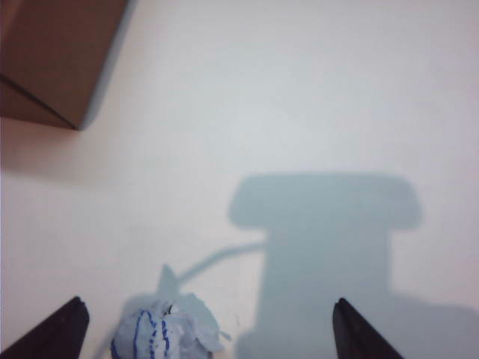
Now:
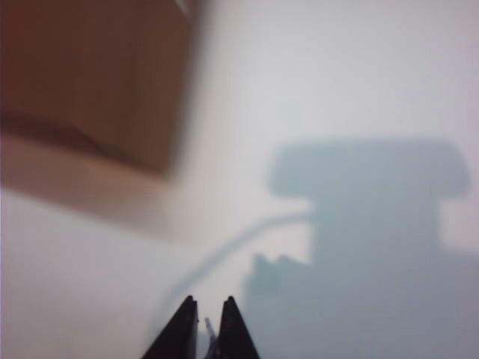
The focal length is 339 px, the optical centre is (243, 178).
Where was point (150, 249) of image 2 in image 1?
[58, 203]
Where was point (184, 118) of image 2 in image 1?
[93, 78]
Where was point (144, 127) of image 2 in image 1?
[42, 69]
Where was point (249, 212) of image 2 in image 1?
[154, 161]
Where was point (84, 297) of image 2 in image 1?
out of view
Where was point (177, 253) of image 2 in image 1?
[85, 204]
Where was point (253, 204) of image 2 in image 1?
[158, 154]
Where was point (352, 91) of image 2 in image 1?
[243, 51]
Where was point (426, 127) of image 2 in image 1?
[304, 79]
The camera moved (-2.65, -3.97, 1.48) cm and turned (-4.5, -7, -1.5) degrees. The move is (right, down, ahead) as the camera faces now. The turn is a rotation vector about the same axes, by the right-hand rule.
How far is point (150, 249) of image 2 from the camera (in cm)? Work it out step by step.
In image 1: (58, 203)
Lens distortion: small
With the camera's turn undone = (58, 203) rotated by (4.5, 7, 1.5) degrees = (109, 172)
Disparity in y = 172 - 249 = -77 px
Pixels from centre = 172 - 178 = -6 px
Depth = (focal length * move down - pixels from centre * move ahead) / disparity = (339 * (-3.97) - (-6) * 1.48) / (-77) = (-1345.83 - (-8.88)) / (-77) = -1336.95 / (-77) = 17.4 cm
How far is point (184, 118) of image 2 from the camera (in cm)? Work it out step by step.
In image 1: (93, 78)
Lens distortion: small
With the camera's turn undone = (93, 78) rotated by (4.5, 7, 1.5) degrees = (140, 50)
Disparity in y = 50 - 118 = -68 px
Pixels from centre = 50 - 178 = -128 px
Depth = (focal length * move down - pixels from centre * move ahead) / disparity = (339 * (-3.97) - (-128) * 1.48) / (-68) = (-1345.83 - (-189.44)) / (-68) = -1156.39 / (-68) = 17.0 cm
